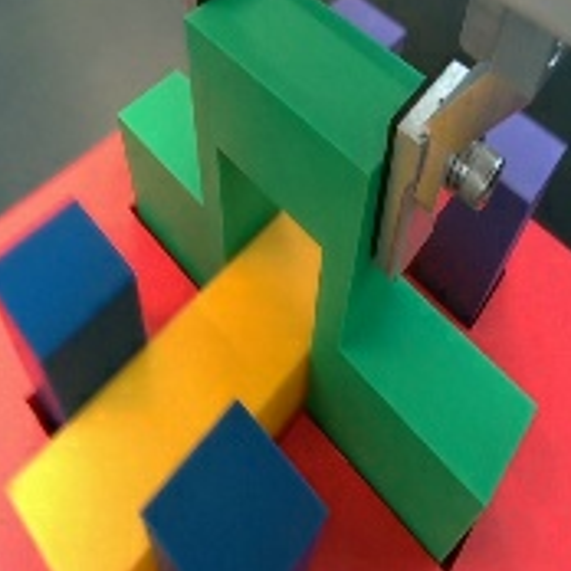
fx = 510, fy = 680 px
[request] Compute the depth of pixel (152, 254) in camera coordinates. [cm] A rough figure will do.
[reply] 21
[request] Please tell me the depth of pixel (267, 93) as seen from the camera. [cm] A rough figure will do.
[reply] 12
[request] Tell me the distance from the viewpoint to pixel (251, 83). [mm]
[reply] 122
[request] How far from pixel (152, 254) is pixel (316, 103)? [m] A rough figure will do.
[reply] 0.12
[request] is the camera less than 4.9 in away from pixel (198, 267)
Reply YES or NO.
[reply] NO
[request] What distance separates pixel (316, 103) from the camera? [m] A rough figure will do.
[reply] 0.12
